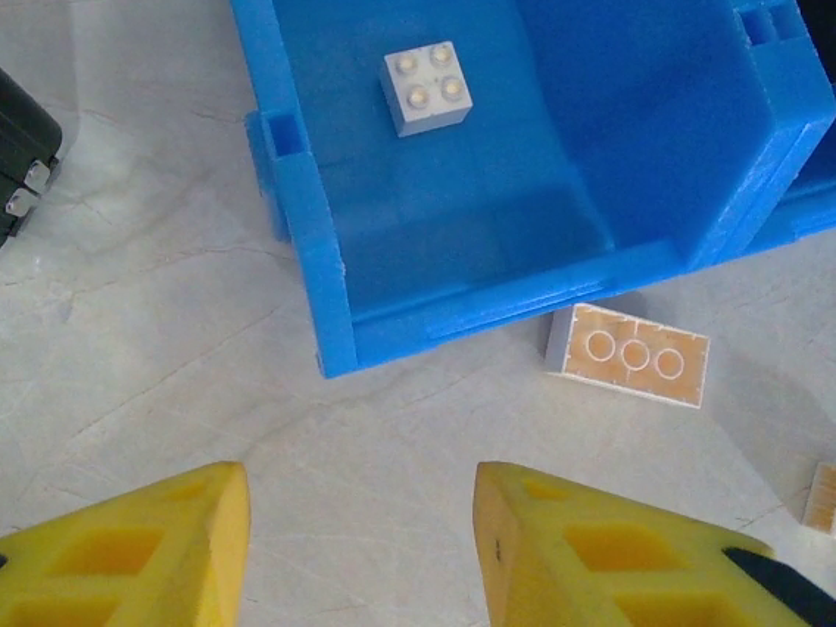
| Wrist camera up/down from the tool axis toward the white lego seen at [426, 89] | up |
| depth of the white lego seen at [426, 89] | 9.8 in |
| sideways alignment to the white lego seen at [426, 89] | right by 1.2 in |
